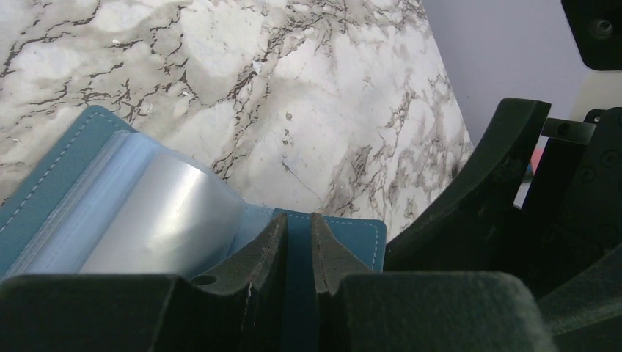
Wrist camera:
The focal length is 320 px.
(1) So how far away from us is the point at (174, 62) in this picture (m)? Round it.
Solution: Looks like 0.16 m.
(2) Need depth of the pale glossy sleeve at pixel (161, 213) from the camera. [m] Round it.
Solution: Close to 0.13 m.
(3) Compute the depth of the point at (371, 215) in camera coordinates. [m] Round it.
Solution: Maybe 0.27 m.
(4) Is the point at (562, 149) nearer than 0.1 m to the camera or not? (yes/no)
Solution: no
